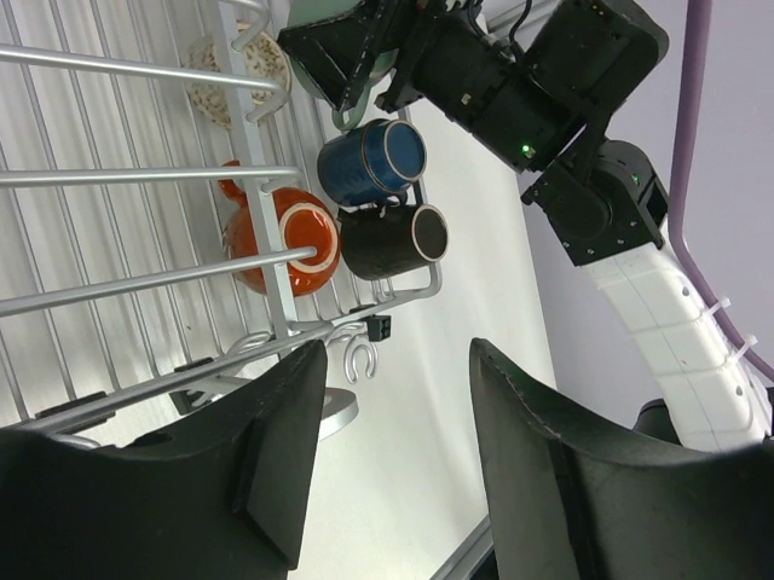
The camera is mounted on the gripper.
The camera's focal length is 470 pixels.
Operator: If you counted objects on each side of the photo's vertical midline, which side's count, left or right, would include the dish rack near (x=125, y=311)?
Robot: Left.
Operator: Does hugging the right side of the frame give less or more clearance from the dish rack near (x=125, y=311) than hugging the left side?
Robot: More.
